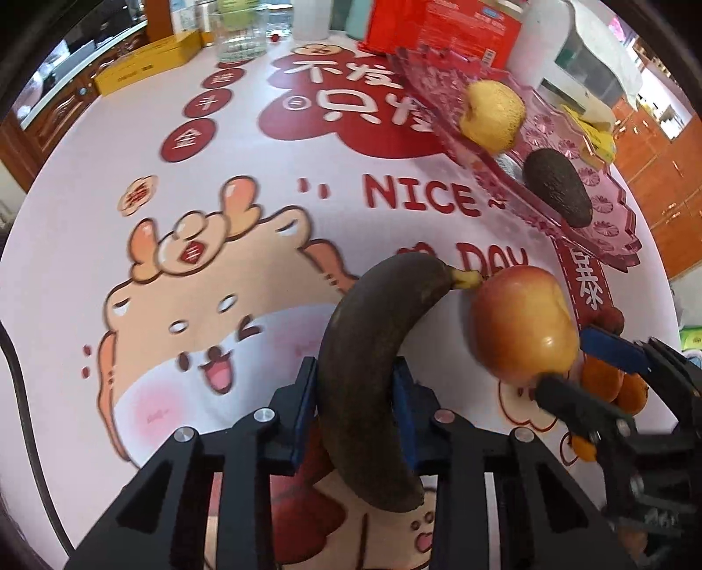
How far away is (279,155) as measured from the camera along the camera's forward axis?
0.176 metres

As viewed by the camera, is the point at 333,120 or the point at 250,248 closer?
the point at 250,248

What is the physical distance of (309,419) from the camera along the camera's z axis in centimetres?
9.0

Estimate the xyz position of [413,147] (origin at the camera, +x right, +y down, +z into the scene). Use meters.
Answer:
(0.055, -0.127, 0.200)

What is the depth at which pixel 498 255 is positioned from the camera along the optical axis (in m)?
0.173

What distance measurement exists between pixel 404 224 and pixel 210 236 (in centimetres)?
12.3

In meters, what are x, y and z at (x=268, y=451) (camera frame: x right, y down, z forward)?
(-0.023, 0.045, 0.067)

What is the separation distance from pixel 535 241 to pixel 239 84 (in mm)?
340

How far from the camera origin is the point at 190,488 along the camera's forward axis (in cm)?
4.7

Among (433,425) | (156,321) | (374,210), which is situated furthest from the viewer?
(374,210)

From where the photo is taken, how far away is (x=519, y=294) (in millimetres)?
103

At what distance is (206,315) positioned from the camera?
0.131m

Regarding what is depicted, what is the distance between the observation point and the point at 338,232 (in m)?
0.159

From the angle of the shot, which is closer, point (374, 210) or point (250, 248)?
point (250, 248)

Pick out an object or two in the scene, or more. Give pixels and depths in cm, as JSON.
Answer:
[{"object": "dark overripe banana", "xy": [373, 368], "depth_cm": 10.2}]

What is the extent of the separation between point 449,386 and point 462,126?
0.711ft

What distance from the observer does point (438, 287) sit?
12.4 centimetres

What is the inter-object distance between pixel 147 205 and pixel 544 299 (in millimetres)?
250
